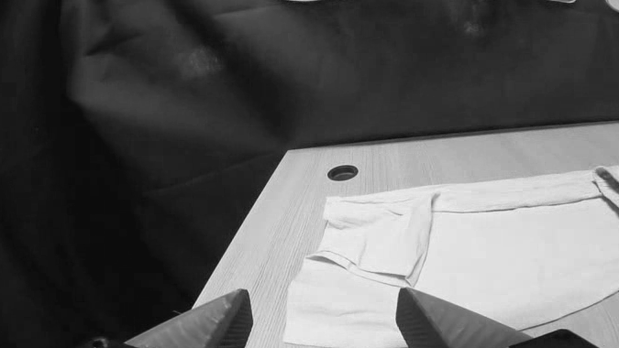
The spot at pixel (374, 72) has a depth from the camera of 0.492 meters.
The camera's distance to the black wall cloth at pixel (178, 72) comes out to 0.486 meters.
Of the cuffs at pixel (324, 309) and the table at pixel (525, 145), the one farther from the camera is the table.
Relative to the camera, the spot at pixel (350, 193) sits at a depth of 0.439 meters.
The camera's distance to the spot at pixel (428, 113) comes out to 0.524 meters.
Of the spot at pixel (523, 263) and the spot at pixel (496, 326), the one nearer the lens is the spot at pixel (496, 326).
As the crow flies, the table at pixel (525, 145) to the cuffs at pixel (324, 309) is 0.488 meters.
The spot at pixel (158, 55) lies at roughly 0.462 meters from the camera.
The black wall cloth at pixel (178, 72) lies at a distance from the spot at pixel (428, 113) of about 0.490 meters.
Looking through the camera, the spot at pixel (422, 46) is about 0.449 meters away.
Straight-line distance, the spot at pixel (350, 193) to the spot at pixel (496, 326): 0.356 meters.
